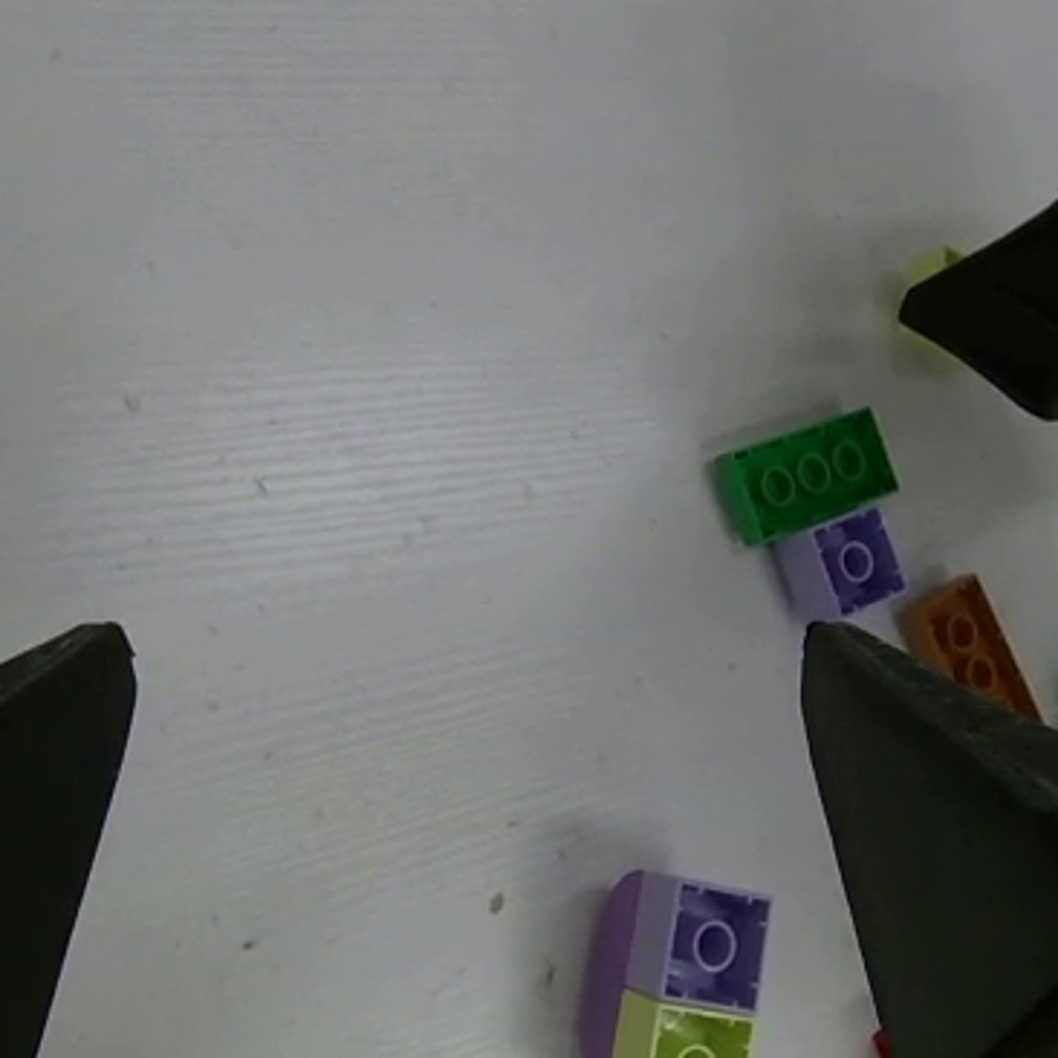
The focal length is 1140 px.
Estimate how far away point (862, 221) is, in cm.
42.4
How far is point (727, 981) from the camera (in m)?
0.306
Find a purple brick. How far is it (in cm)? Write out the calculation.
Location: (698, 955)
Edge pixels: (633, 932), (761, 954)
Span in pixels = √((761 − 633)² + (954 − 932)²) = 130 px
Real span ≈ 3.6 cm
Distance = focal length × real span ÷ span in pixels = 1140 × 3.6 ÷ 130 = 31.6 cm
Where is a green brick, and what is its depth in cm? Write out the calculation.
Location: (793, 481)
Edge pixels: (790, 433), (820, 521)
Span in pixels = √((820 − 790)² + (521 − 433)²) = 93 px
Real span ≈ 3.1 cm
Distance = focal length × real span ÷ span in pixels = 1140 × 3.1 ÷ 93 = 38.0 cm
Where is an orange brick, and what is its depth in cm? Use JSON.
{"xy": [952, 631], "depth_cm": 40.1}
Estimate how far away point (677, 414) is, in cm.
37.6
